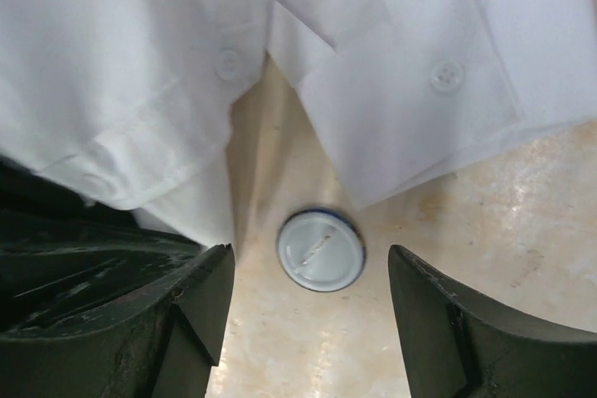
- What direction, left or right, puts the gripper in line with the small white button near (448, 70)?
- right
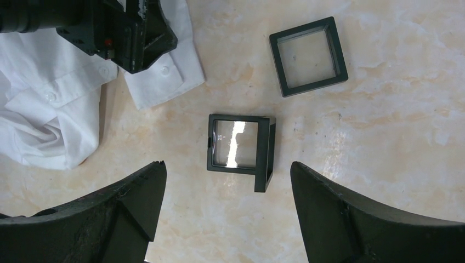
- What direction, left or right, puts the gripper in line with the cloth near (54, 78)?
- left
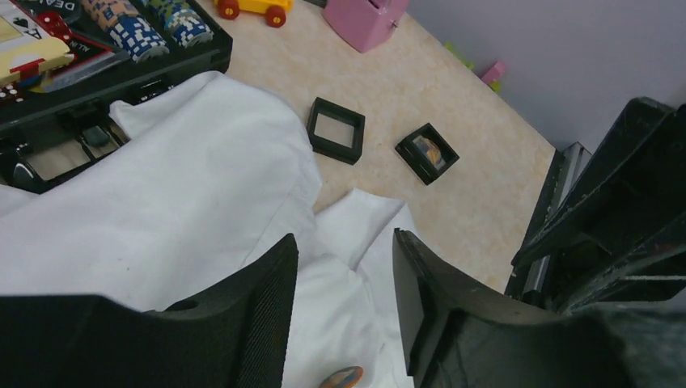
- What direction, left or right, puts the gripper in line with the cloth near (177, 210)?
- left
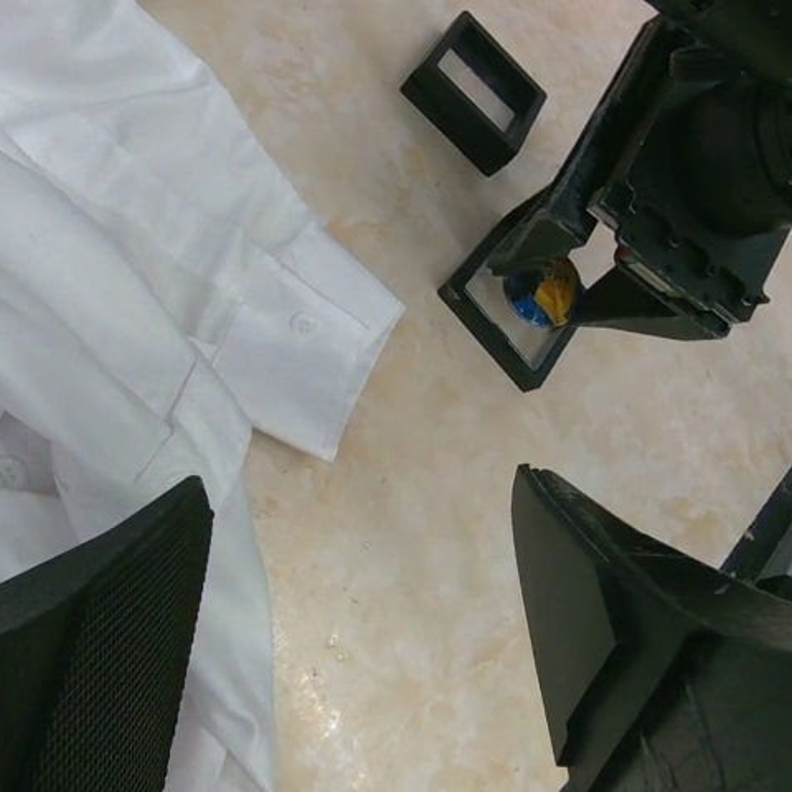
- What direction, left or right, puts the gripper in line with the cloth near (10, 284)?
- left
